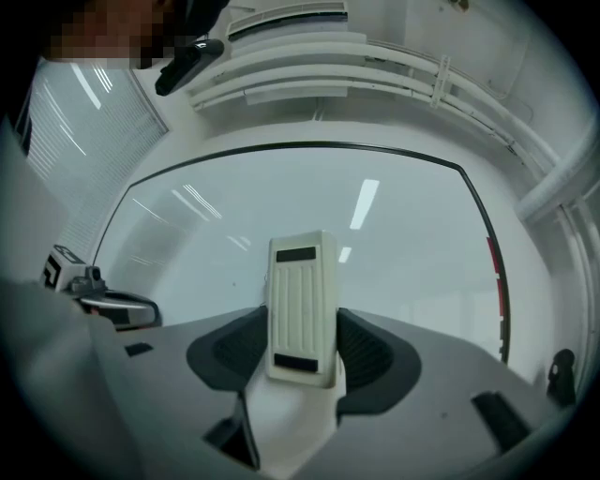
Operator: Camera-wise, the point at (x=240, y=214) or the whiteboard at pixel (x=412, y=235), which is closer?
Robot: The whiteboard at pixel (x=412, y=235).
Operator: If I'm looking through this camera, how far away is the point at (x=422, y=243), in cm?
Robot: 14.5 centimeters.
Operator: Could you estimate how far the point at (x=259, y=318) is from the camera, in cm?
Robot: 9.4 centimeters.
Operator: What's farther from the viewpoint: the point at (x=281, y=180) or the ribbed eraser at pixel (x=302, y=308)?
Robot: The point at (x=281, y=180).
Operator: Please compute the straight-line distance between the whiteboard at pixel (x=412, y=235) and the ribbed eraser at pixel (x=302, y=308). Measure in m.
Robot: 0.159 meters.
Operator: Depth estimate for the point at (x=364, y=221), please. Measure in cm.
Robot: 16.8 centimeters.
